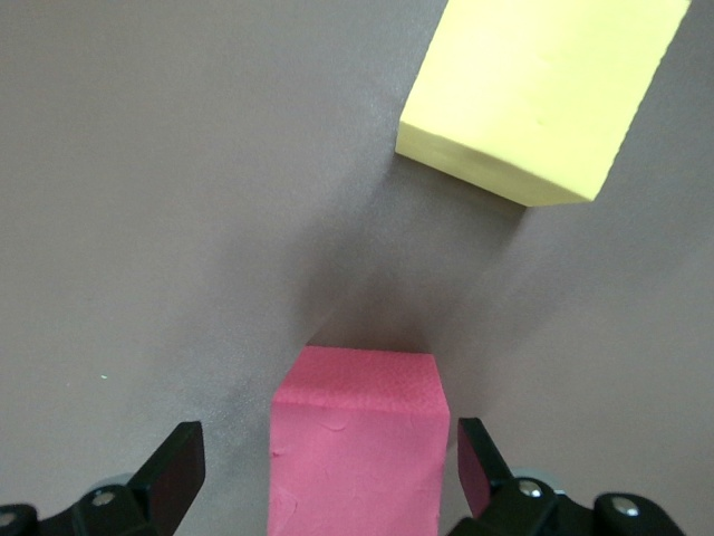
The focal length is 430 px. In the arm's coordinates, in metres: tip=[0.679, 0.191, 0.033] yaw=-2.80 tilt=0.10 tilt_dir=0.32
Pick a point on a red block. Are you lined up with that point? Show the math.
Red block: at (358, 441)
Where the gripper would land: (331, 427)
Gap right in the picture ≈ 0.012 m
Gap up in the picture ≈ 0.005 m (measured in the arm's xy plane; from this camera angle, the point appears below the landing spot)
Picture right, in the arm's axes = (cos(yaw), sin(yaw)) = (cos(-2.80), sin(-2.80)) = (-0.942, -0.335)
Picture up, in the arm's axes = (-sin(yaw), cos(yaw)) = (0.335, -0.942)
Move = gap right · picture right + gap up · picture up = 0.012 · (-0.942, -0.335) + 0.005 · (0.335, -0.942) = (-0.010, -0.009) m
Goal = tip + move = (0.679, 0.191) + (-0.010, -0.009) = (0.669, 0.182) m
Distance to move = √((-0.010)² + (-0.009)²) = 0.013 m
Lined up (within 0.02 m)? 0.013 < 0.02, so yes
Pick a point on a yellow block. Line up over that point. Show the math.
Yellow block: at (548, 89)
Where the gripper would land: (331, 427)
Gap right in the picture ≈ 0.067 m
Gap up in the picture ≈ 0.114 m
Picture right, in the arm's axes = (cos(yaw), sin(yaw)) = (cos(-2.80), sin(-2.80)) = (-0.942, -0.335)
Picture up, in the arm's axes = (-sin(yaw), cos(yaw)) = (0.335, -0.942)
Move = gap right · picture right + gap up · picture up = 0.067 · (-0.942, -0.335) + 0.114 · (0.335, -0.942) = (-0.025, -0.130) m
Goal = tip + move = (0.679, 0.191) + (-0.025, -0.130) = (0.654, 0.061) m
Distance to move = √((-0.025)² + (-0.130)²) = 0.132 m
Lined up to begin with (within 0.02 m)? 0.132 ≥ 0.02, so no
